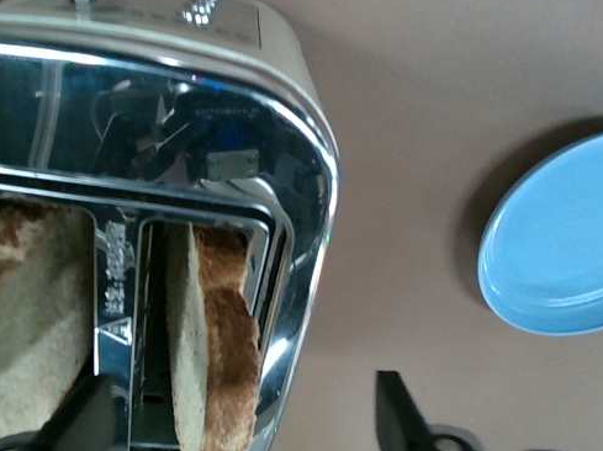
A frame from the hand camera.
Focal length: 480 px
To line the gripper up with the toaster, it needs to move 0.024 m to the left.
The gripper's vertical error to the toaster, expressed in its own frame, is 0.092 m up.
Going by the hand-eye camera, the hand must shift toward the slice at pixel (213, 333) up.
